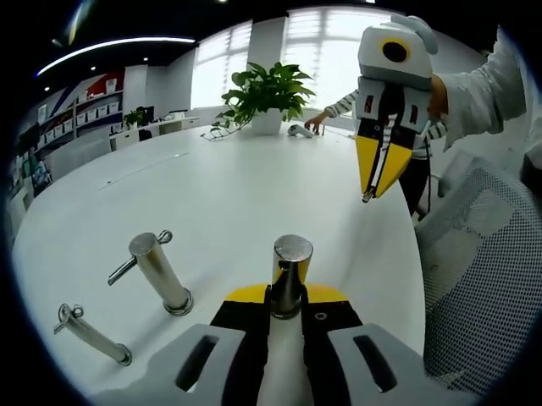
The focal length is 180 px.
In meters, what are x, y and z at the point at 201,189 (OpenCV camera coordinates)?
(-0.133, -0.028, 0.273)

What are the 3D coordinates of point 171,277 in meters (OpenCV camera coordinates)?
(-0.070, 0.044, 0.090)

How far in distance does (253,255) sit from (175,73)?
215.01 inches

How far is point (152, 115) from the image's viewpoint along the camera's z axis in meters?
2.502

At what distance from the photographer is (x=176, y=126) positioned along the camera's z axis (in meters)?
2.630

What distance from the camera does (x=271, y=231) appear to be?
0.200 meters

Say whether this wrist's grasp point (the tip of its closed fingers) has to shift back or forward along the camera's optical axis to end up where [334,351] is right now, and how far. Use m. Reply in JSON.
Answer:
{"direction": "back", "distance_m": 0.070}

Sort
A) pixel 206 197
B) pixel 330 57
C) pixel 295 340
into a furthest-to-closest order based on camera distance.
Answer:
pixel 330 57, pixel 206 197, pixel 295 340

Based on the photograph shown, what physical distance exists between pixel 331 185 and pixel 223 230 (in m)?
0.217

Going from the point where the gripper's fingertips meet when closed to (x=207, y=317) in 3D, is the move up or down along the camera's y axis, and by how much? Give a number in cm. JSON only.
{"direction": "down", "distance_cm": 2.3}

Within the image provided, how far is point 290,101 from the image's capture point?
71.2 centimetres

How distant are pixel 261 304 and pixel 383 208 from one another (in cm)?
26.5

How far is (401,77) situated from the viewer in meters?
0.108

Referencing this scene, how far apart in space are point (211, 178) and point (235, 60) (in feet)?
11.397

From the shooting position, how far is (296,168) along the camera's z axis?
15.33 inches

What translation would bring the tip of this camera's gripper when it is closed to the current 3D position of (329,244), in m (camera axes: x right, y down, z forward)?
(0.047, -0.017, 0.072)

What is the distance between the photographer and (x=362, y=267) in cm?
16.0

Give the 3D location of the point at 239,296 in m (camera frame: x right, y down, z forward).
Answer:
(-0.024, 0.049, 0.087)

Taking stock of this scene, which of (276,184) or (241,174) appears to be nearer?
(276,184)

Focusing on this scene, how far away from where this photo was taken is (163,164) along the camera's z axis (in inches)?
14.82

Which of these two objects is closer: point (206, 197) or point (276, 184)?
point (206, 197)

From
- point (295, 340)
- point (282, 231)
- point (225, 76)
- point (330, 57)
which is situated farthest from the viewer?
point (225, 76)

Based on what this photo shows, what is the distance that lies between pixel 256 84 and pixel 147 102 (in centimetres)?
519.1

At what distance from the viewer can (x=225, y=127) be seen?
23.63 inches

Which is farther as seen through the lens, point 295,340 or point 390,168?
point 390,168

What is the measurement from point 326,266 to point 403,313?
0.090m

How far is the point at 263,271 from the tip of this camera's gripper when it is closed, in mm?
41
